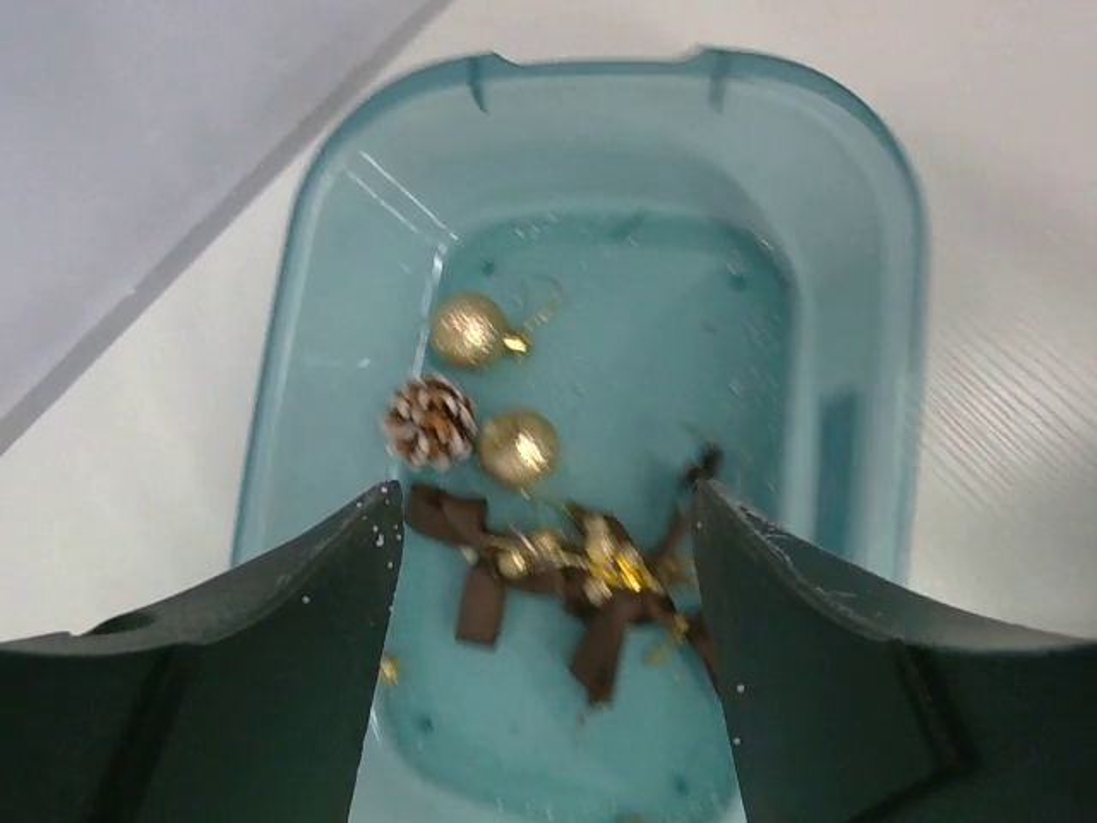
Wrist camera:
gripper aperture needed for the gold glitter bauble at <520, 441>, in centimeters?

It measures about 3.6cm.

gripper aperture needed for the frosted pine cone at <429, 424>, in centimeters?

It measures about 4.4cm.

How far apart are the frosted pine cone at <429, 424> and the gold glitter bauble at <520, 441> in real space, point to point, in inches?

Just about 1.7in.

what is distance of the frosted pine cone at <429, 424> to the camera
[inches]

Maybe 12.3in.

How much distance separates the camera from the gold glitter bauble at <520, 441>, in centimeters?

The gold glitter bauble at <520, 441> sits about 30.3cm away.

